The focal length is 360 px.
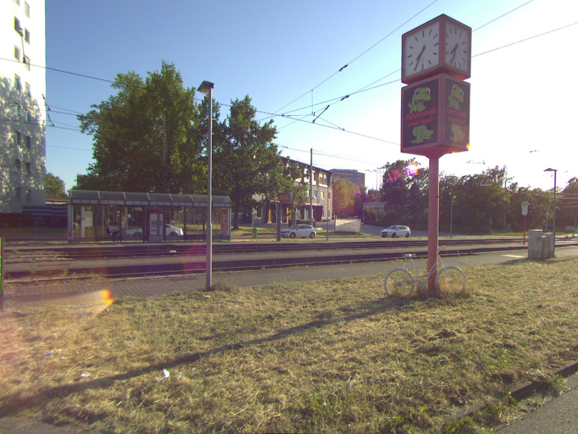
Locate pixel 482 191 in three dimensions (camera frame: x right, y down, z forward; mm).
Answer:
(40933, -5134, 75353)

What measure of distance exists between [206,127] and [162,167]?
27.9 meters

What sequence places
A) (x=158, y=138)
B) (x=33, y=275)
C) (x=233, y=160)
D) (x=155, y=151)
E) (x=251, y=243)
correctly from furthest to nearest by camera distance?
(x=233, y=160) > (x=158, y=138) > (x=155, y=151) > (x=251, y=243) > (x=33, y=275)

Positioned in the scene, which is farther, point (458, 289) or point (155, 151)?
point (155, 151)

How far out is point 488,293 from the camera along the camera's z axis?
717 cm

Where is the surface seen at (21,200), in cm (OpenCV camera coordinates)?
(-2599, -148, 3444)

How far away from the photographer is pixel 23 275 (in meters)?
9.64

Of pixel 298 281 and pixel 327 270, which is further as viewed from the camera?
pixel 327 270

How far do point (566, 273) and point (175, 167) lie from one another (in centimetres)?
3147

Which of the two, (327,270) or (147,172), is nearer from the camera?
(327,270)

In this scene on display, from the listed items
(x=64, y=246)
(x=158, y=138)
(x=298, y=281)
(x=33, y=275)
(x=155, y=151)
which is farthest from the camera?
(x=158, y=138)

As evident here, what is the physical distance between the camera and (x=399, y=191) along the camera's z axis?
238 ft

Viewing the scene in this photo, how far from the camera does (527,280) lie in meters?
9.49

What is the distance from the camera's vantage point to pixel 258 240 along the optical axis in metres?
23.4

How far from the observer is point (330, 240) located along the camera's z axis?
27024 millimetres

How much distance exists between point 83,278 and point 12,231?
1021 inches

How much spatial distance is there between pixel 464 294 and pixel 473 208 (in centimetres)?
7252

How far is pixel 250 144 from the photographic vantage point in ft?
137

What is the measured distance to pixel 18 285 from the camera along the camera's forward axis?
296 inches

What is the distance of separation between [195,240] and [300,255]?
8.81 m

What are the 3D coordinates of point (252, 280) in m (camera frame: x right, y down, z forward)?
(-0.93, 1.55, 9.03)

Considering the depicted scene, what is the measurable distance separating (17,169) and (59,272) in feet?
123

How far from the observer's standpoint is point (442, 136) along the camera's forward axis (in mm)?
6804
